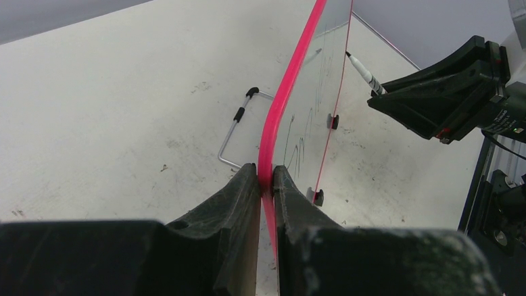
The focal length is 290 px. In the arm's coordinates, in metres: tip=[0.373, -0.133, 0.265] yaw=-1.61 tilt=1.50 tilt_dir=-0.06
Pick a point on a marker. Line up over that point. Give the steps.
Marker: at (369, 79)
Going straight down, the gripper lands at: (195, 265)
Error right in the image ≈ 0.140 m
Error up in the image ≈ 0.178 m
Image right, in the arm's axes = (cos(yaw), sin(yaw)) = (cos(-1.61), sin(-1.61)) = (-0.039, -0.999)
Image up, in the arm's axes = (-sin(yaw), cos(yaw)) = (0.999, -0.039)
Move = error right × image right + error up × image up = 0.140 × (-0.039, -0.999) + 0.178 × (0.999, -0.039) = (0.172, -0.147) m
New position = tip + move = (0.373, -0.133) + (0.172, -0.147) = (0.545, -0.280) m
Distance to move = √(0.172² + (-0.147)²) = 0.226 m
Lined up before moving (within 0.02 m)? 0.226 ≥ 0.02, so no
